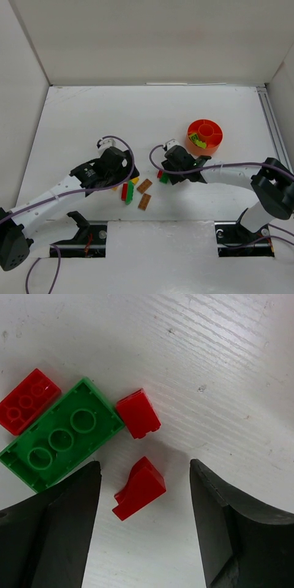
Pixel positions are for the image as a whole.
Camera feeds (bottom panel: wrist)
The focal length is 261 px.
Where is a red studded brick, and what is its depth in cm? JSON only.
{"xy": [25, 401], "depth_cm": 12.8}
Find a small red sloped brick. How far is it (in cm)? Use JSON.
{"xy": [139, 488], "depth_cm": 14.3}
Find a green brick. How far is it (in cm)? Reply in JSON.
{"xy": [61, 434], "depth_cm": 13.6}
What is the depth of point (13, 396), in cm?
12.7
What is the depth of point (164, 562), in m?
0.179
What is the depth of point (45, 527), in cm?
7.4
